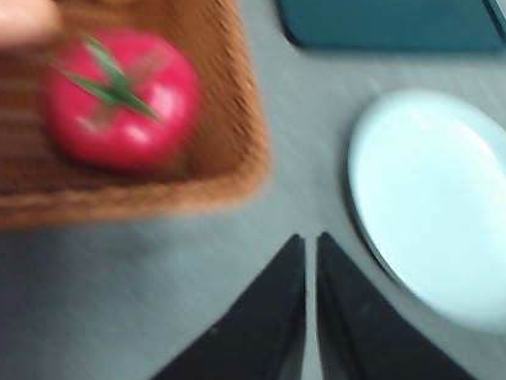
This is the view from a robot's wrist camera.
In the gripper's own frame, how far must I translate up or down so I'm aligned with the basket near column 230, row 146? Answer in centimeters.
6.2 down

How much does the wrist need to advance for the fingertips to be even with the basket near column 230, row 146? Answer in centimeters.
19.9

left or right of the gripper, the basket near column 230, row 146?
left

